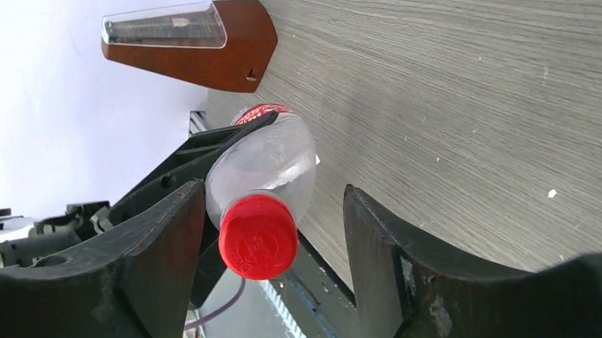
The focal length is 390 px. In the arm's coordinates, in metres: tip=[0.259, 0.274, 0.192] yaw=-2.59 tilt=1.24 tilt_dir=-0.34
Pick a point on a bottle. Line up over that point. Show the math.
Bottle: at (260, 177)
Going straight down, the gripper lands at: (527, 169)
Error right in the image ≈ -0.053 m
Error up in the image ≈ -0.002 m
Image right, in the arm's axes = (cos(yaw), sin(yaw)) = (cos(-2.59), sin(-2.59)) = (-0.852, -0.524)
Image up, in the arm's axes = (-sin(yaw), cos(yaw)) = (0.524, -0.852)
Move = error right × image right + error up × image up = -0.053 × (-0.852, -0.524) + (-0.002) × (0.524, -0.852) = (0.044, 0.029) m
New position = tip + move = (0.259, 0.274) + (0.044, 0.029) = (0.303, 0.303) m
Distance to move = √(0.044² + 0.029²) = 0.053 m
Lined up to begin with (within 0.02 m)? 0.053 ≥ 0.02, so no
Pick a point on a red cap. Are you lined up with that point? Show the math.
Red cap: at (257, 243)
Going straight down, the gripper lands at: (527, 169)
Error right in the image ≈ -0.002 m
Error up in the image ≈ -0.020 m
Image right, in the arm's axes = (cos(yaw), sin(yaw)) = (cos(-2.59), sin(-2.59)) = (-0.852, -0.524)
Image up, in the arm's axes = (-sin(yaw), cos(yaw)) = (0.524, -0.852)
Move = error right × image right + error up × image up = -0.002 × (-0.852, -0.524) + (-0.020) × (0.524, -0.852) = (-0.009, 0.018) m
New position = tip + move = (0.259, 0.274) + (-0.009, 0.018) = (0.250, 0.292) m
Distance to move = √((-0.009)² + 0.018²) = 0.02012 m
Lined up (within 0.02 m)? 0.02012 ≥ 0.02, so no
